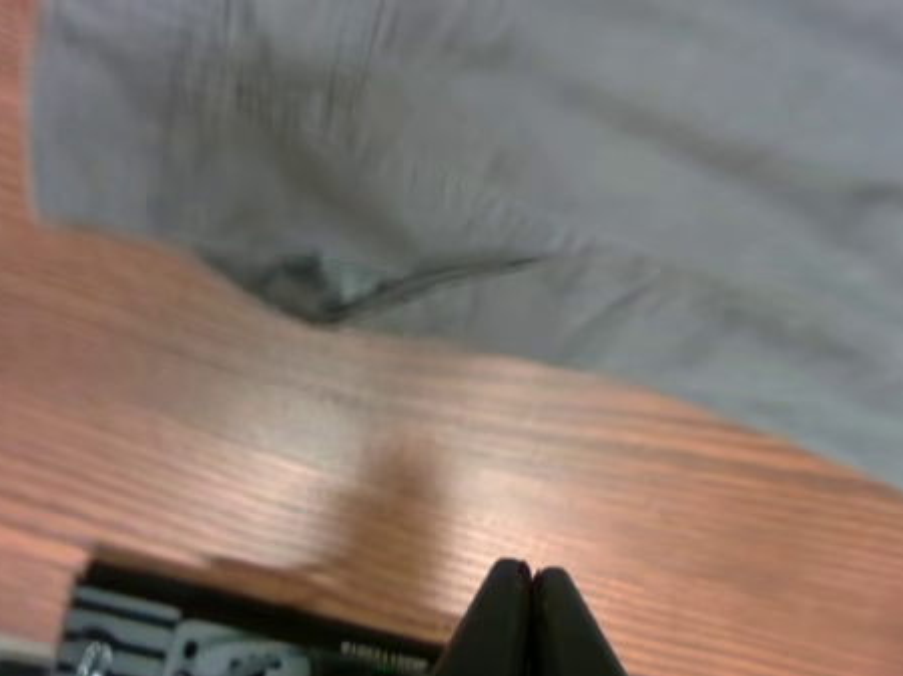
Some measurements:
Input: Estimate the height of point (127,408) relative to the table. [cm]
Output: ~0.0 centimetres
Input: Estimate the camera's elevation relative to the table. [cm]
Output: ~28.5 centimetres
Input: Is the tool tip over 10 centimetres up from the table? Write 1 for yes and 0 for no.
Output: 1
